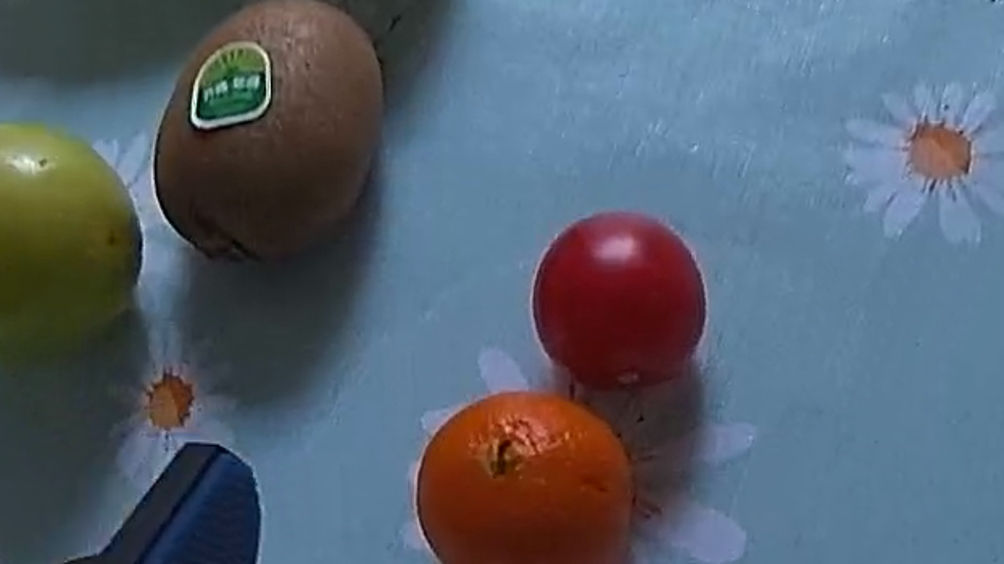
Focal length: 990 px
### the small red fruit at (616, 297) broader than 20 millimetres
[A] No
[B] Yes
[B]

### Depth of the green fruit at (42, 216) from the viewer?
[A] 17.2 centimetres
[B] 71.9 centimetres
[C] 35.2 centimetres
[A]

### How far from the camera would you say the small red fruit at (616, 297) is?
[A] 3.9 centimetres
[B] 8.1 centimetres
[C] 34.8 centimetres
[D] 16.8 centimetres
[D]

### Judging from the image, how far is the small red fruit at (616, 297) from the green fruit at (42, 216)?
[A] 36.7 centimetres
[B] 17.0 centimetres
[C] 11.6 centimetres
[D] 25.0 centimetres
[C]

